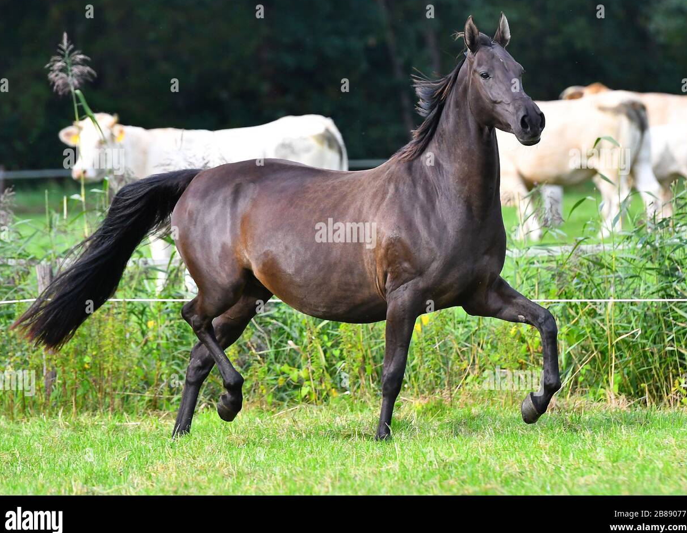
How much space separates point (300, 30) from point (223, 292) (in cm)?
2266

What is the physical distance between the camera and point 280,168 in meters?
6.02

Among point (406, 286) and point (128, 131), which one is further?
point (128, 131)

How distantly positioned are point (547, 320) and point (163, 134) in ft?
26.0

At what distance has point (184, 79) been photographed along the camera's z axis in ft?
87.9

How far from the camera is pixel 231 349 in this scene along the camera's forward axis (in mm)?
6916

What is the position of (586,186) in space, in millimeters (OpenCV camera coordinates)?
(6987, -2299, 28032)

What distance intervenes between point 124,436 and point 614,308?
328 cm

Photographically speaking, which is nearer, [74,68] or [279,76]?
[74,68]

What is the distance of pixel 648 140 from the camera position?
14166 mm

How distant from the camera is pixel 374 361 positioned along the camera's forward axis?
6.86 metres

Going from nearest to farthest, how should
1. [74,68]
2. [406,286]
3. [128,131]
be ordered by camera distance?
1. [406,286]
2. [74,68]
3. [128,131]

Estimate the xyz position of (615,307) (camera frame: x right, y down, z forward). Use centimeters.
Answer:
(182, 27, 654)

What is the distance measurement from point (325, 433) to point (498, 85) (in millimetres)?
2206

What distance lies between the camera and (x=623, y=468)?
14.3 feet

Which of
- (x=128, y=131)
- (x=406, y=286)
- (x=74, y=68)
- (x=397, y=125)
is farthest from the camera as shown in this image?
(x=397, y=125)

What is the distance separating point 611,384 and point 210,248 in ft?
8.92

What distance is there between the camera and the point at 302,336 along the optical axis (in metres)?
7.03

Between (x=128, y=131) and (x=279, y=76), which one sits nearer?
(x=128, y=131)

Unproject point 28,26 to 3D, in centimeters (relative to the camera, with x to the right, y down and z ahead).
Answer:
(-868, -661, 2687)

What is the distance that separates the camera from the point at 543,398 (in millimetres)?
5158

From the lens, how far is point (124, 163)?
11.1m

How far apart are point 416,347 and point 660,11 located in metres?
23.5
